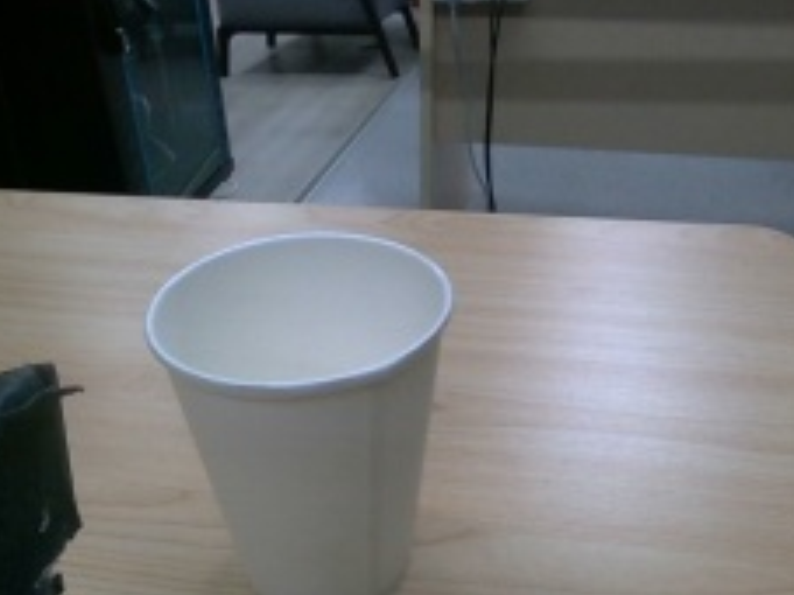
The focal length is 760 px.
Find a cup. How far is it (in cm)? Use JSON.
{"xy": [309, 418], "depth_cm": 16.7}
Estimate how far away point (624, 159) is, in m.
2.330
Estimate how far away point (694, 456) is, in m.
0.267
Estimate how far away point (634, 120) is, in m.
1.410
